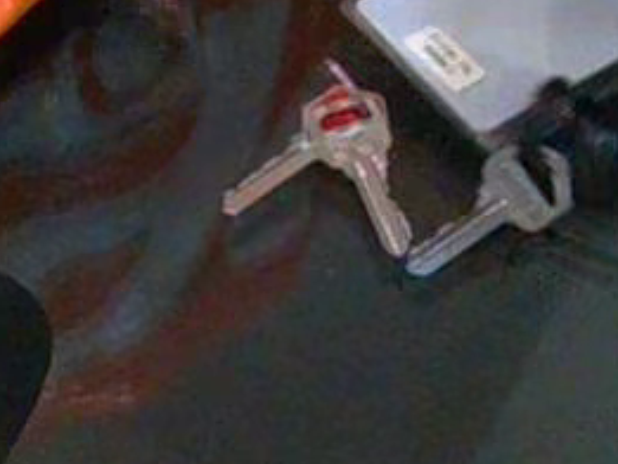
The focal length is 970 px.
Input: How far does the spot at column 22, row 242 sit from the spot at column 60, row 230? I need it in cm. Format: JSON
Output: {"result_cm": 1.0}
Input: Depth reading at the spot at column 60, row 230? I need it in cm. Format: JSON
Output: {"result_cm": 24.0}
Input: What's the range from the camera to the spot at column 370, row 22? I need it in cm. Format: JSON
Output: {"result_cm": 25.8}
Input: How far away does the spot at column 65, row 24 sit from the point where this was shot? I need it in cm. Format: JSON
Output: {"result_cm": 27.8}
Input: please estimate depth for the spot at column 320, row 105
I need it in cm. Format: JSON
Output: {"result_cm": 25.2}
